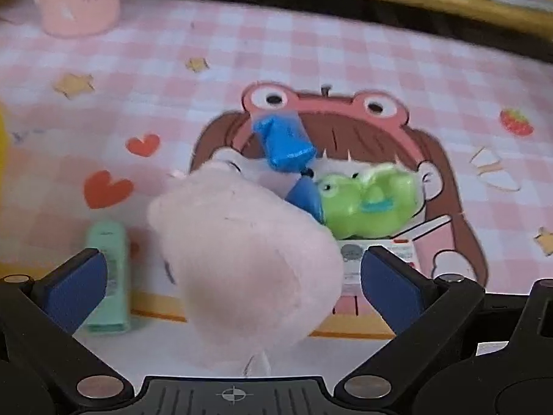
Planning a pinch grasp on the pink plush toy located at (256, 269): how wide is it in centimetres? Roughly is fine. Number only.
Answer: 7
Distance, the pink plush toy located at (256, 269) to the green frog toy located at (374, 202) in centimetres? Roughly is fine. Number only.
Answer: 10
